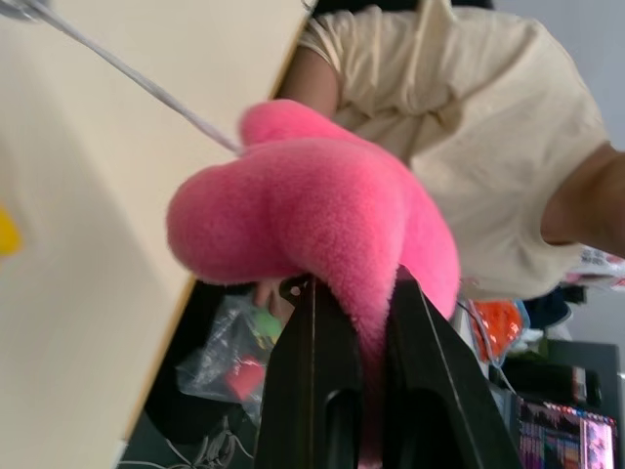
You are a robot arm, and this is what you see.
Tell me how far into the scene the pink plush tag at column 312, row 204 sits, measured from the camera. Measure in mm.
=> 71 millimeters
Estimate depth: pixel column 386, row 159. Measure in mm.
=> 83 millimeters
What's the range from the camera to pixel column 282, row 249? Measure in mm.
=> 78 millimeters
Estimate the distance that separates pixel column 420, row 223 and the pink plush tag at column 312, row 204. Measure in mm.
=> 34 millimeters
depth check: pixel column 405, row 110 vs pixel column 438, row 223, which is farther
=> Pixel column 405, row 110
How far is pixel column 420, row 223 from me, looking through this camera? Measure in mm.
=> 93 millimeters
